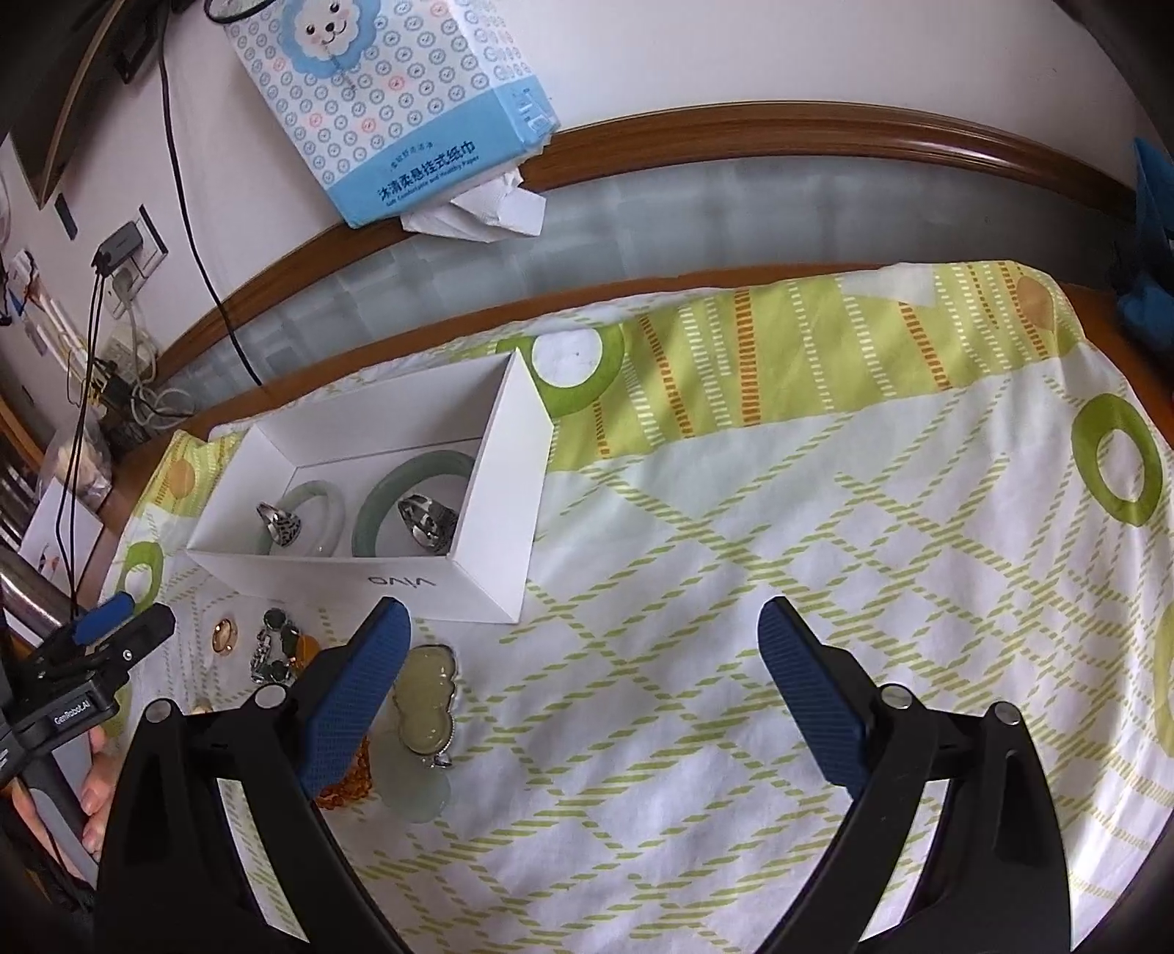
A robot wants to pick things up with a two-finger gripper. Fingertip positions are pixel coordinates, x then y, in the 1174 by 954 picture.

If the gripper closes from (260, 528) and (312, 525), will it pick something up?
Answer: No

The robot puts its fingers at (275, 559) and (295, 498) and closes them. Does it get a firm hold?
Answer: Yes

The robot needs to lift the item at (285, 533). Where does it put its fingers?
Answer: [[279, 550], [287, 506]]

